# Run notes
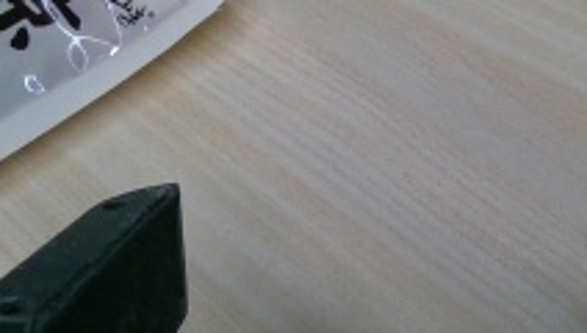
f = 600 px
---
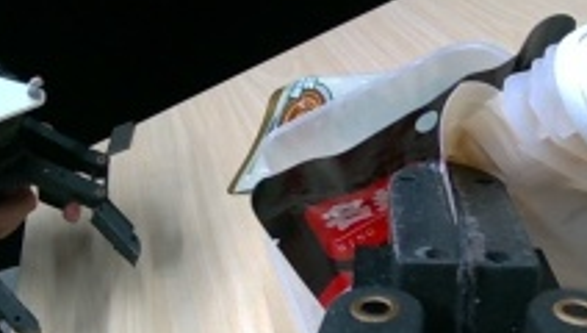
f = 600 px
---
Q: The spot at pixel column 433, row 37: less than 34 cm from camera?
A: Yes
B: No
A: B
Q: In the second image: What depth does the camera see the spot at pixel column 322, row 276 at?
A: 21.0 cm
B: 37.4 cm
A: A
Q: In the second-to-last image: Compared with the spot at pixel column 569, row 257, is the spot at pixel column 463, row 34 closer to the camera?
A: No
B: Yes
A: A
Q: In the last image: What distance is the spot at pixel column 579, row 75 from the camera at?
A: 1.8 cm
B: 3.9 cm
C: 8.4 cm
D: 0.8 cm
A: C
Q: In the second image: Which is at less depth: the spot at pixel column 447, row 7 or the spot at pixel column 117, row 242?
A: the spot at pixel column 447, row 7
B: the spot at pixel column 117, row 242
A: B
